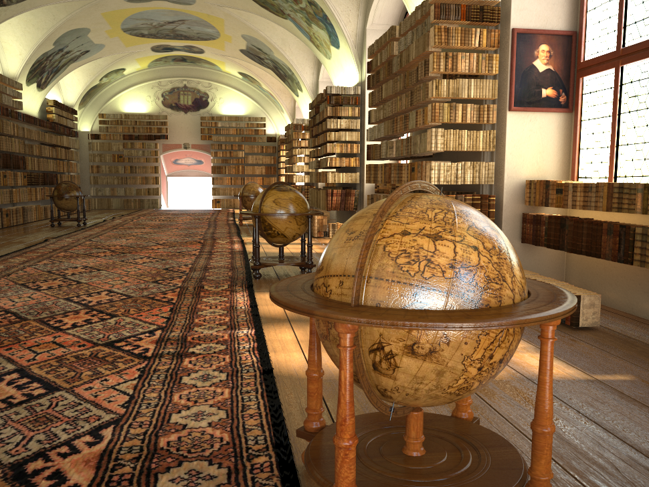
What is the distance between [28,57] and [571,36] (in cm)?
1930

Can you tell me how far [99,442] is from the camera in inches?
126

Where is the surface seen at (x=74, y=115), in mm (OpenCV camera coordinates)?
(-12462, -6369, 29713)

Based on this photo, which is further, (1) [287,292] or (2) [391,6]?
(2) [391,6]

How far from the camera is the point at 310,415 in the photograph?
9.62ft

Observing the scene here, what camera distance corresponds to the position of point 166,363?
4608mm

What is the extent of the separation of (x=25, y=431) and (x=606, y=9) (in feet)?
23.6

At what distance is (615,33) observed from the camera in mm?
6768

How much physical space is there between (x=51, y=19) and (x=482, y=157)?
57.5ft

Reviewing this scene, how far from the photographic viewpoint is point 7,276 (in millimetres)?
8757

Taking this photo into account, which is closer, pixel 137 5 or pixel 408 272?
pixel 408 272

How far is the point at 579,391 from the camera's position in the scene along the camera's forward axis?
161 inches

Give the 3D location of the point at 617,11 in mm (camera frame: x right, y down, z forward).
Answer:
(3304, -2605, 6722)

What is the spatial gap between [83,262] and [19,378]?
6.46m

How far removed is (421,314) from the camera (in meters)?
2.03

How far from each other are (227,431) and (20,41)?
21.2m

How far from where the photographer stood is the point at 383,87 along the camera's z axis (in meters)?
9.63

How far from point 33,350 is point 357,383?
364 cm

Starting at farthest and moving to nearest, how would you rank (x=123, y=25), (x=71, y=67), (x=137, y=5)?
(x=71, y=67), (x=123, y=25), (x=137, y=5)

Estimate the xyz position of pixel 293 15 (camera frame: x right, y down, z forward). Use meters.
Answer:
(-0.90, -6.57, 17.27)

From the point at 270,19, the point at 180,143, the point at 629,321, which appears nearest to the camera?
the point at 629,321

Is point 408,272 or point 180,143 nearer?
point 408,272

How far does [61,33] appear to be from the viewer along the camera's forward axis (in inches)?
827
